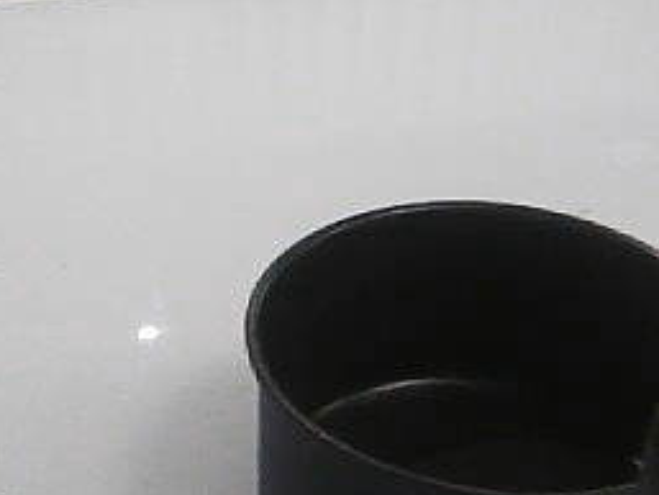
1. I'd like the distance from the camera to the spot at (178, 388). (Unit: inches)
Approximately 20.9 inches.
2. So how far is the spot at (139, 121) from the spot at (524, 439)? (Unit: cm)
approx 34.3 centimetres
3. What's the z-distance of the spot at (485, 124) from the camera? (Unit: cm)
Looks like 75.9 centimetres.
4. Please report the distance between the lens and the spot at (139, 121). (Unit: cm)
Estimated at 74.6 centimetres.
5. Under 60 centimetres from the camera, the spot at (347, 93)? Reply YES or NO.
NO
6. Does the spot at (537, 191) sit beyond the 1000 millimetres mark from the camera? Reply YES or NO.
NO
